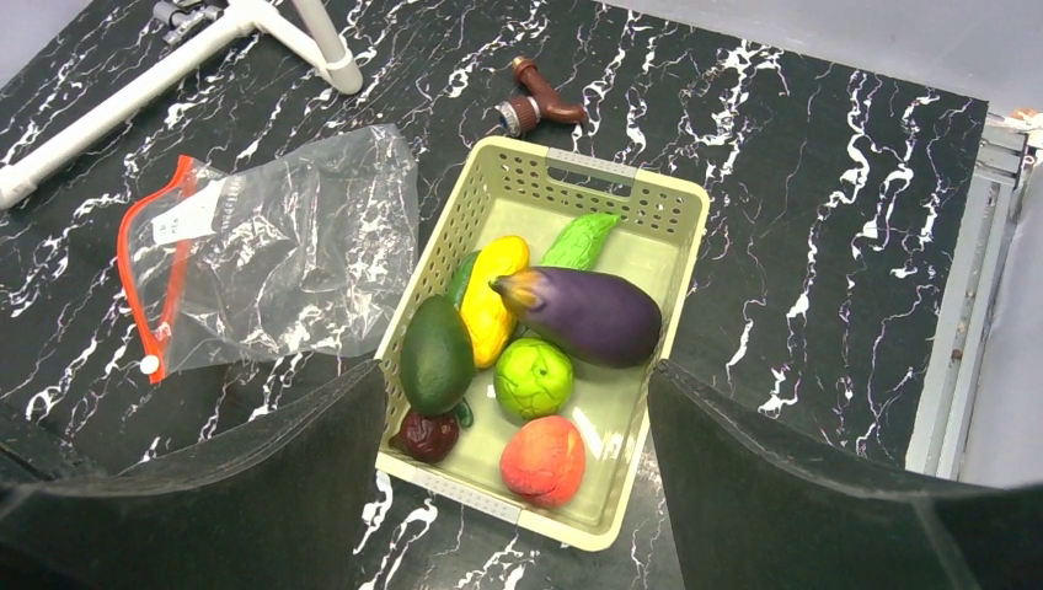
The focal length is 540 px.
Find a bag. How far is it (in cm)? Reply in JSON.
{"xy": [266, 257], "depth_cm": 46.1}
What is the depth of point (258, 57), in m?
0.668
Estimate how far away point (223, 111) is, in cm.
63.7
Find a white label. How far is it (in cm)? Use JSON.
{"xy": [178, 224], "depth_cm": 45.8}
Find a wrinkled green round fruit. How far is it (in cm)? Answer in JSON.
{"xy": [534, 365], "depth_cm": 41.2}
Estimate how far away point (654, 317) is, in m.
0.425
